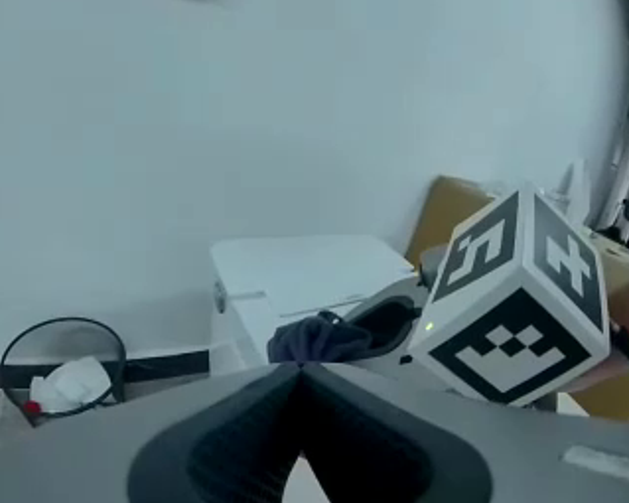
(1) what is distance between the surface at (511, 200) and the surface at (322, 12)
Solution: Roughly 56.7 centimeters in a straight line.
(2) How much distance lies between the surface at (537, 217) and the surface at (472, 81), point to point?
Solution: roughly 90.2 centimeters
(3) Depth check: which is nearer the camera, the cloth located at (318, 338) or the surface at (509, 393)?
Solution: The surface at (509, 393) is in front.
